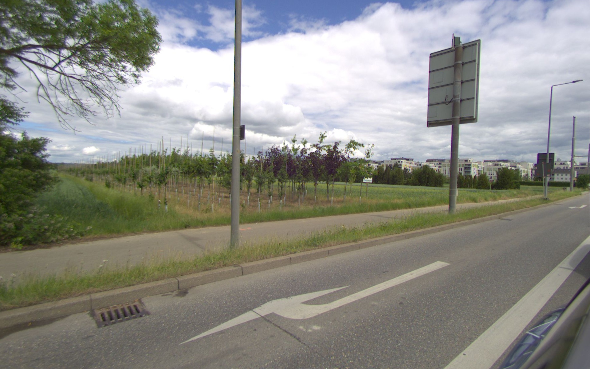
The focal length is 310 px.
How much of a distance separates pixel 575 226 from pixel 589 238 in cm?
280

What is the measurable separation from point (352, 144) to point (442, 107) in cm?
1216

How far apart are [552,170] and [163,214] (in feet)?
89.1

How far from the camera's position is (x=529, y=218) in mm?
12609

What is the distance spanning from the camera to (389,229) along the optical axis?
846cm

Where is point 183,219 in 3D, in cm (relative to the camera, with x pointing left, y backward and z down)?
(430, -1221, 147)

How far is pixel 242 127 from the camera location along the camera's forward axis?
21.3 ft

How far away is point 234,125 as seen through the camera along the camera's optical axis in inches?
248

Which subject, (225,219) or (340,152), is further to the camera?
(340,152)

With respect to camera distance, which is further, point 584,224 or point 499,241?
point 584,224

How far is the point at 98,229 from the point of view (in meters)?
9.77

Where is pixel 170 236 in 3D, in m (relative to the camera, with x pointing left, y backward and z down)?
(3.85, -9.72, 1.70)

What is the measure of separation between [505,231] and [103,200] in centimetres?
1929

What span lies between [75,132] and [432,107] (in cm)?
1461

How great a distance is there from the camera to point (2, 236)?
767 cm

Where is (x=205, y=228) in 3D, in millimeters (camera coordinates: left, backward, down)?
(3292, -11731, 1736)

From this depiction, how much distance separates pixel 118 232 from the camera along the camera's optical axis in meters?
10.0

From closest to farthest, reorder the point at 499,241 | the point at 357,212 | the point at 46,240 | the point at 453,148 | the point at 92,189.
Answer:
the point at 499,241
the point at 46,240
the point at 453,148
the point at 357,212
the point at 92,189

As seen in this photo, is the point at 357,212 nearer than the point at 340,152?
Yes

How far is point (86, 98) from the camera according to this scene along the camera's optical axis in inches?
443

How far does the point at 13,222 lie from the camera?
25.6ft

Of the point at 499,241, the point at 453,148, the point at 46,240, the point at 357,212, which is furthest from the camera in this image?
the point at 357,212

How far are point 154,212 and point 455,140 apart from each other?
1409cm
